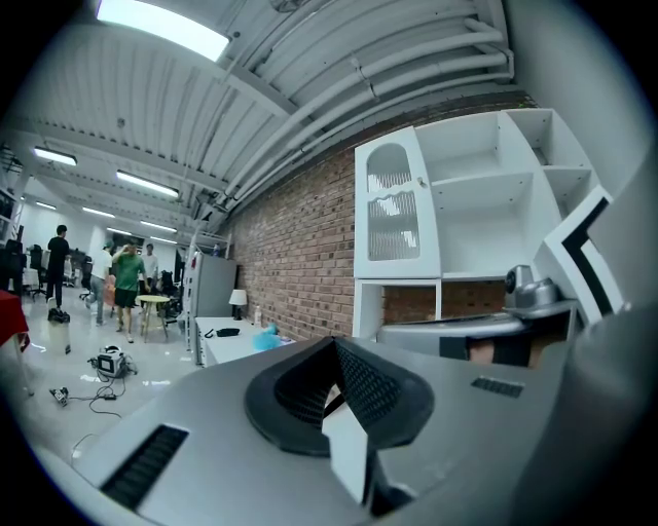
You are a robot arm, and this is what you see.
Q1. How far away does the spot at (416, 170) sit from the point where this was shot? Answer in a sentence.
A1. That's 19.0 in.

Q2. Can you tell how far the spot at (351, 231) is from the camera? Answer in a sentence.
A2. It's roughly 39.8 in from the lens.

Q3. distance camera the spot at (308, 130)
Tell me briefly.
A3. About 43.6 in from the camera.

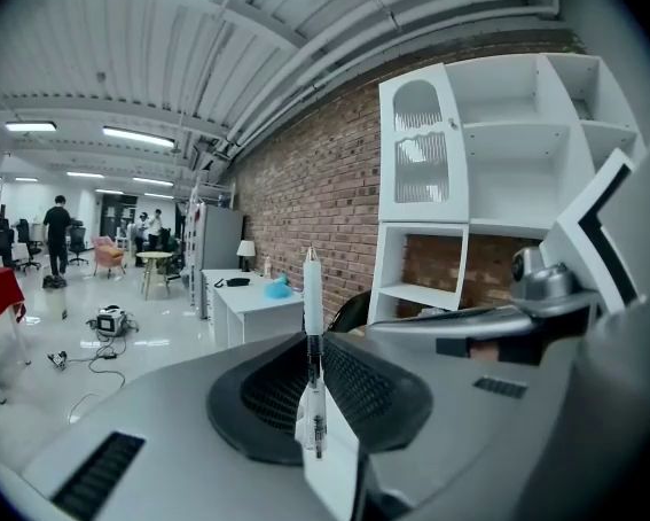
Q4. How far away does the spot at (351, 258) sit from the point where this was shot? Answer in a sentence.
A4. That's 42.7 in.

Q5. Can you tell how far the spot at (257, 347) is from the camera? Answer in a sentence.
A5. It's roughly 3.3 in from the lens.

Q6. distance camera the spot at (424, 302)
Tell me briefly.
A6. About 20.6 in from the camera.

